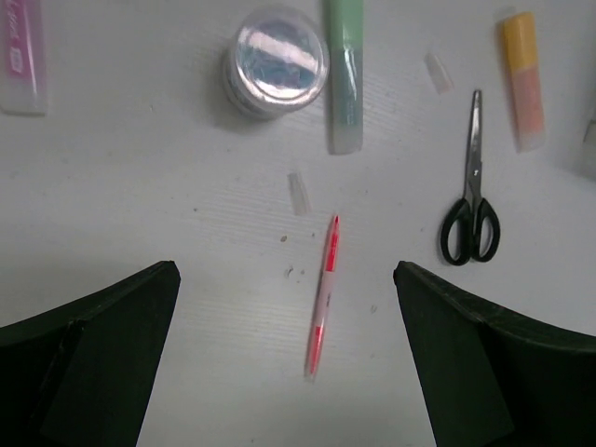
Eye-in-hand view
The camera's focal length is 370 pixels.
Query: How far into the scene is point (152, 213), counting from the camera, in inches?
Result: approximately 9.9in
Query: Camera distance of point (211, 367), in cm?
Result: approximately 28.7cm
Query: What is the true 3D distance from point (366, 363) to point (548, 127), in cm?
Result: approximately 28.9cm
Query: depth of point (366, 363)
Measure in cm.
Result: approximately 33.4cm
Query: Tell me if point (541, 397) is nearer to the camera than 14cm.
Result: yes
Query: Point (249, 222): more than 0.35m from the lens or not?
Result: no
